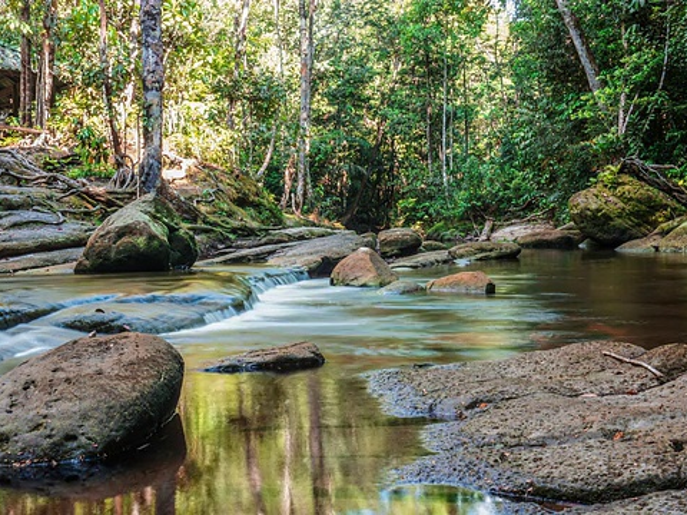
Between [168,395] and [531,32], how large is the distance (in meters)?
21.6

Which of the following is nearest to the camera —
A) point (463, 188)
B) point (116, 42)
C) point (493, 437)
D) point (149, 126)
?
point (493, 437)

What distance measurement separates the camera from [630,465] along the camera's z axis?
109 inches

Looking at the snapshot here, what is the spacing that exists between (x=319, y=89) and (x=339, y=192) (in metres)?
4.56

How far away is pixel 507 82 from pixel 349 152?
11.4 metres

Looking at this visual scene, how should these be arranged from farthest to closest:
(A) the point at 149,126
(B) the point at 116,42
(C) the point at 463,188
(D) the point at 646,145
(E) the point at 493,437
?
(C) the point at 463,188, (D) the point at 646,145, (B) the point at 116,42, (A) the point at 149,126, (E) the point at 493,437

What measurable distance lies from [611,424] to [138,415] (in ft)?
7.41

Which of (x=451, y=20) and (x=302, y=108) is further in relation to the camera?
(x=451, y=20)

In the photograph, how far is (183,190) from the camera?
57.9 feet

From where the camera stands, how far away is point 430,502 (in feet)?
9.19

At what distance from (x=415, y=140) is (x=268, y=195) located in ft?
38.1

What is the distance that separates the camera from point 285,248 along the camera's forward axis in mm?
15315

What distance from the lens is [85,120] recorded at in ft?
54.9

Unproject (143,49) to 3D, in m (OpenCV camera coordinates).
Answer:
(-3.46, -3.61, 12.60)

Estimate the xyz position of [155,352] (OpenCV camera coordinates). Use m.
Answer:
(-1.08, 0.55, 4.16)

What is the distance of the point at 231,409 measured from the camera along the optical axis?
4.29 meters

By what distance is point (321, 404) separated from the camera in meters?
4.38

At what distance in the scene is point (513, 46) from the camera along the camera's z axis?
3739cm

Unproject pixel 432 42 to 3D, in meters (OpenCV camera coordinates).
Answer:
(3.40, -8.19, 27.76)

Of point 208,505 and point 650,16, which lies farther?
point 650,16

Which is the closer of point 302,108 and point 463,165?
point 302,108

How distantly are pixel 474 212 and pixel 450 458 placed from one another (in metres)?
24.6

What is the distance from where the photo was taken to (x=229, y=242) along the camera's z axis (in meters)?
15.7
